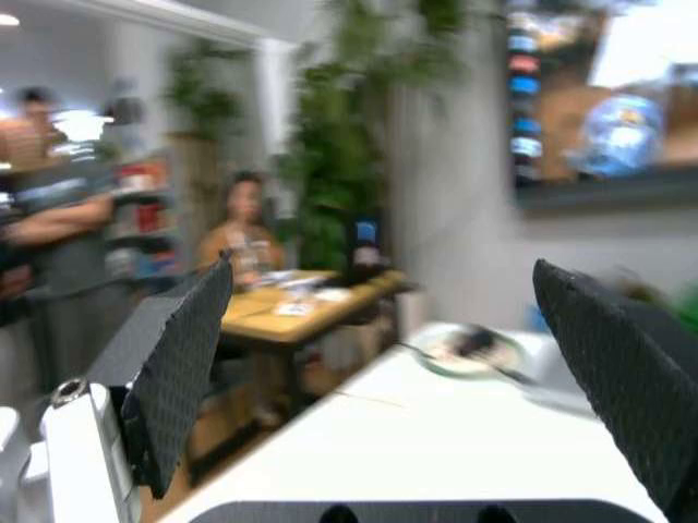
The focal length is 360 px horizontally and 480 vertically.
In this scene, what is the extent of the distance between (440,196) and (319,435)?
7.153 feet

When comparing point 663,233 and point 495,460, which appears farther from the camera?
point 663,233

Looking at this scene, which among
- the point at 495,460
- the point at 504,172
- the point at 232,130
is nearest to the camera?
the point at 495,460

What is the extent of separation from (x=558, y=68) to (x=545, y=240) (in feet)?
2.395

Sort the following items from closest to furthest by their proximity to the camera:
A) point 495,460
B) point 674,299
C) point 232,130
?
point 495,460
point 674,299
point 232,130

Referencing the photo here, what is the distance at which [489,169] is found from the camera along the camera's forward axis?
2.288 m

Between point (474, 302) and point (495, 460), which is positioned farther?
point (474, 302)

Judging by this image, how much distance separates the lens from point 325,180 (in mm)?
2563

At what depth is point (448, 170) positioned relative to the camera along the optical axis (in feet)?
8.110

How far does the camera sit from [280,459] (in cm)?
52.7

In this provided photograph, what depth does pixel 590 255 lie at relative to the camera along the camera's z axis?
78.02 inches

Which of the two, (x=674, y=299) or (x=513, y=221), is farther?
(x=513, y=221)

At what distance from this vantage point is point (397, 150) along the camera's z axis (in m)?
2.562

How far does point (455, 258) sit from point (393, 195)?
0.562m

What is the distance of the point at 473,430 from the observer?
51.1 centimetres

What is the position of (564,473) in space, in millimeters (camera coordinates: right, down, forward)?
(259, 188, 414)

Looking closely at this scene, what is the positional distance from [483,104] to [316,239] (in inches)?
51.78

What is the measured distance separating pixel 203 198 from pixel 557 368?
10.990ft

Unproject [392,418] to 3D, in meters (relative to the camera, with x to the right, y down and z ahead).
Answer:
(0.075, 0.190, 0.573)

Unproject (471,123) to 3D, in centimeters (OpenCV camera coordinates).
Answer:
(82.6, -68.8, 231.5)

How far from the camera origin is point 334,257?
2.527m

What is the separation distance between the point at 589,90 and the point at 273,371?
6.844 feet

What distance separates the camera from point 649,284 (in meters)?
1.824
